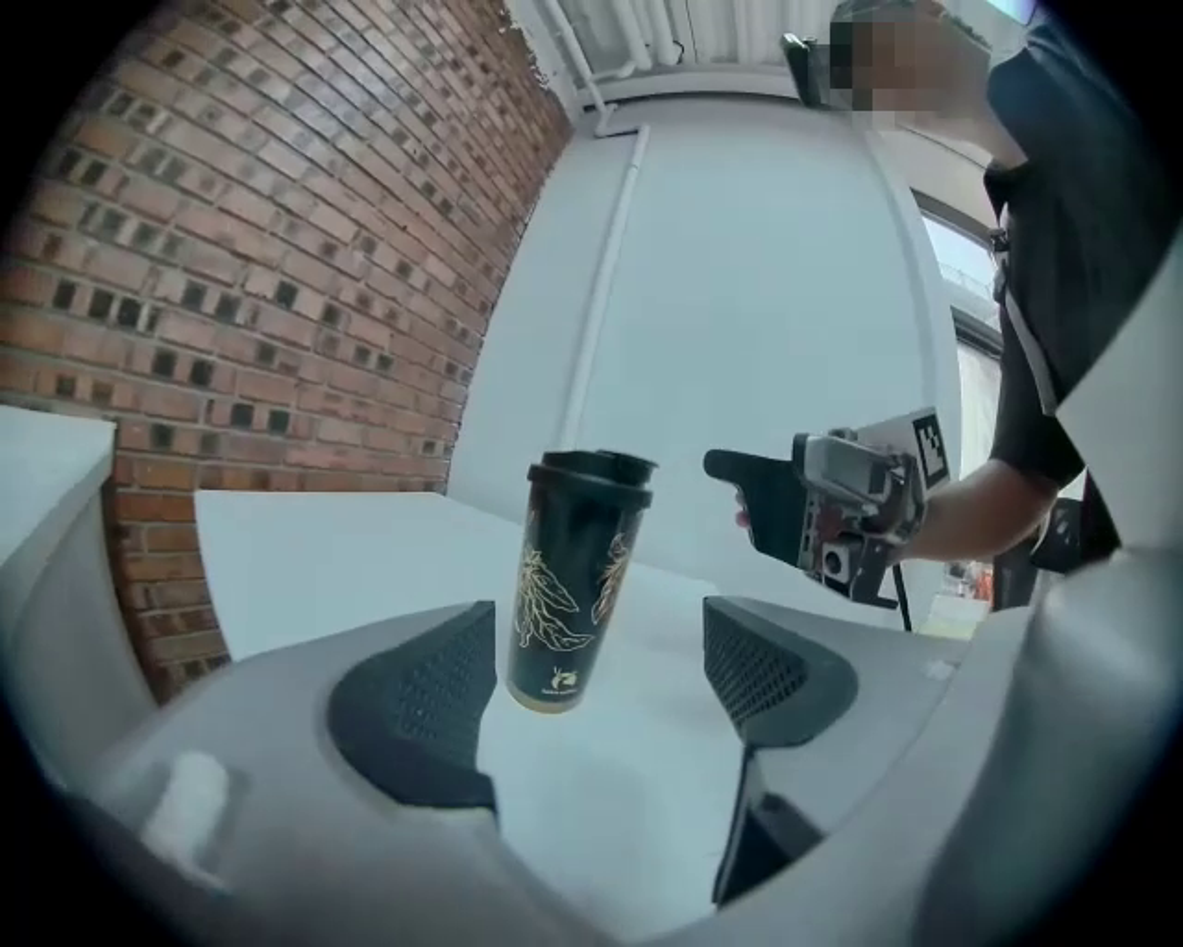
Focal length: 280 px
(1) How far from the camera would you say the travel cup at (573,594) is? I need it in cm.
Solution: Somewhere near 15.9 centimetres.
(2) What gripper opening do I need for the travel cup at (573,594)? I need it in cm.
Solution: I'd estimate 6.5 centimetres.
